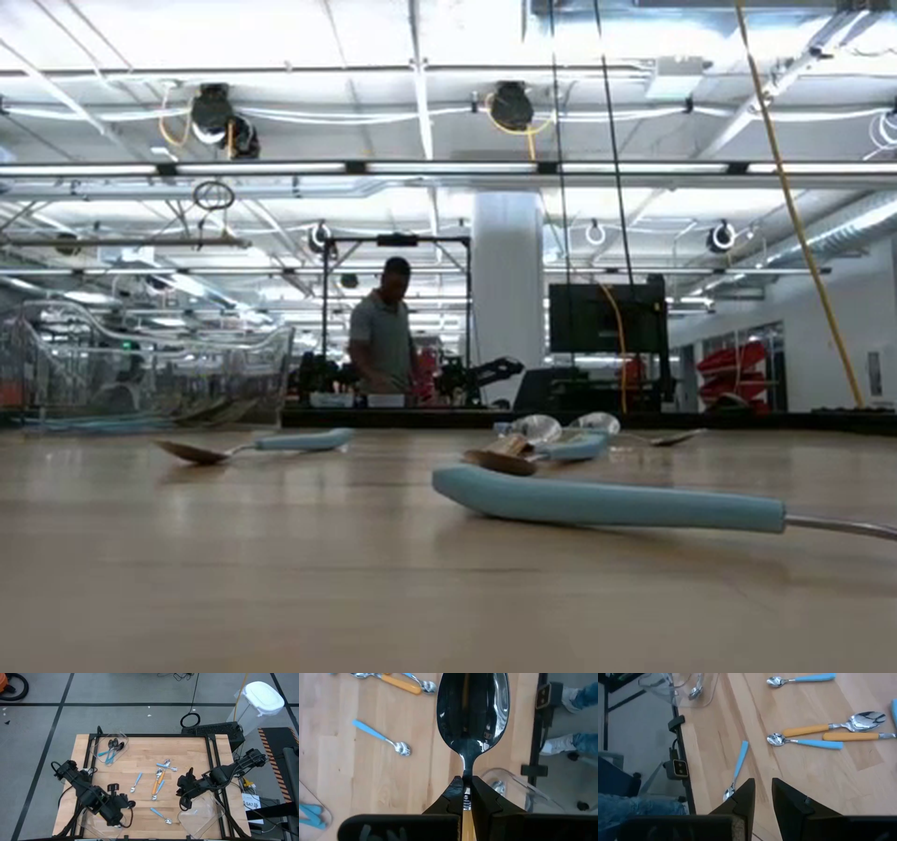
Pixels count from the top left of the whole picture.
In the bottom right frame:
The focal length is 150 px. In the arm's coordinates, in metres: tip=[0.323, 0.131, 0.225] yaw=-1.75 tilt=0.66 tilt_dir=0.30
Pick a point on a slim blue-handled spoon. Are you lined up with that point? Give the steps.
Slim blue-handled spoon: at (738, 768)
Going straight down, the gripper lands at: (790, 788)
Offset right in the image: about -0.119 m
Offset up in the image: about 0.049 m
Image right, in the arm's axes = (cos(yaw), sin(yaw)) = (cos(-1.75), sin(-1.75)) = (-0.178, -0.984)
Image up, in the arm's axes = (-sin(yaw), cos(yaw)) = (0.984, -0.178)
Move = offset right * image right + offset up * image up = -0.119 * (-0.178, -0.984) + 0.049 * (0.984, -0.178) = (0.069, 0.108) m
Goal = tip + move = (0.323, 0.131) + (0.069, 0.108) = (0.392, 0.239) m
Length of the move = sqrt(0.069^2 + 0.108^2) = 0.128 m
Lined up (within 0.02 m)? 0.128 >= 0.02, so no
